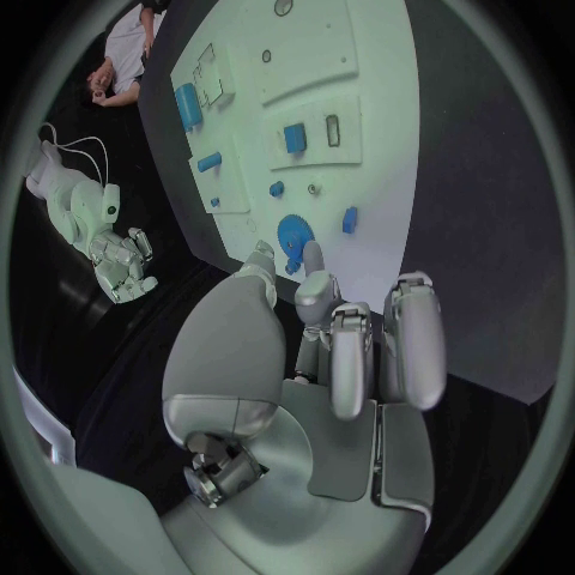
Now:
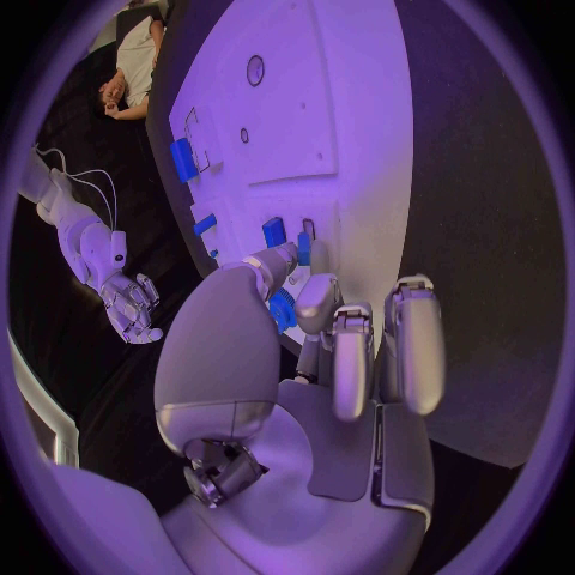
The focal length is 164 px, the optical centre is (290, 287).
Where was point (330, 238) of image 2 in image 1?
[353, 131]
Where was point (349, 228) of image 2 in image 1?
[370, 120]
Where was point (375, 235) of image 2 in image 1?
[395, 123]
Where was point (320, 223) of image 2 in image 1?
[344, 116]
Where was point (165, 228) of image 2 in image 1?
[154, 215]
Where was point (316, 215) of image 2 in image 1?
[340, 109]
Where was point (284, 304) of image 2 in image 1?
[299, 230]
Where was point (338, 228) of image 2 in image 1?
[361, 121]
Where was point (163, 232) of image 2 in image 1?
[151, 220]
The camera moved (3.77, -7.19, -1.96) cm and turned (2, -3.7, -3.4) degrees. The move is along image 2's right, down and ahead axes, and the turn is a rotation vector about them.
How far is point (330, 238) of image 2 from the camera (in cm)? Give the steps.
Match in image 1: (353, 131)
Lens distortion: too large to triangulate
Depth by eye ≈ 13.4 cm
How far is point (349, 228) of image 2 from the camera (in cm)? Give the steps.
Match in image 1: (370, 120)
Lens distortion: too large to triangulate
Depth by eye ≈ 12.3 cm
